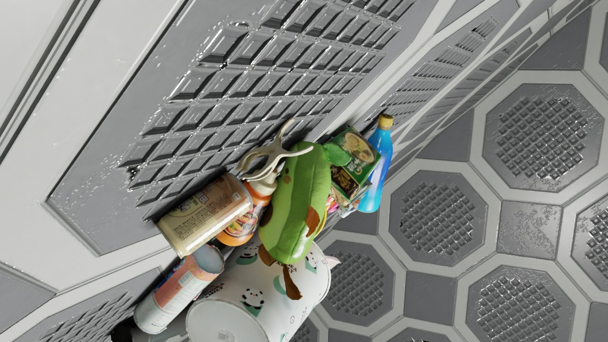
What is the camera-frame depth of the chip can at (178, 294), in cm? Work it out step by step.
Edge pixels: (218, 249), (139, 329)
Actual size parallel to the image plane: about 20.7 cm
Size in the image = sqrt((218 - 139)^2 + (329 - 249)^2) = 112 px
Focal length: about 530 px
Depth = focal length * actual size / size in the image = 530 * 20.7 / 112 = 98.0 cm
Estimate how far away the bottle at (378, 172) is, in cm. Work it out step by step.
Edge pixels: (385, 113), (368, 213)
Actual size parallel to the image plane: about 21.8 cm
Size in the image = sqrt((385 - 368)^2 + (213 - 113)^2) = 101 px
Depth = focal length * actual size / size in the image = 530 * 21.8 / 101 = 114.4 cm
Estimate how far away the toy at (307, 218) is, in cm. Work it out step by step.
Edge pixels: (339, 145), (285, 291)
Actual size parallel to the image plane: about 24.3 cm
Size in the image = sqrt((339 - 285)^2 + (291 - 145)^2) = 156 px
Depth = focal length * actual size / size in the image = 530 * 24.3 / 156 = 82.6 cm
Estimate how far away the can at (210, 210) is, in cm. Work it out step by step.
Edge pixels: (167, 241), (244, 187)
Actual size parallel to the image plane: about 12.0 cm
Size in the image = sqrt((244 - 167)^2 + (241 - 187)^2) = 94 px
Depth = focal length * actual size / size in the image = 530 * 12.0 / 94 = 67.7 cm
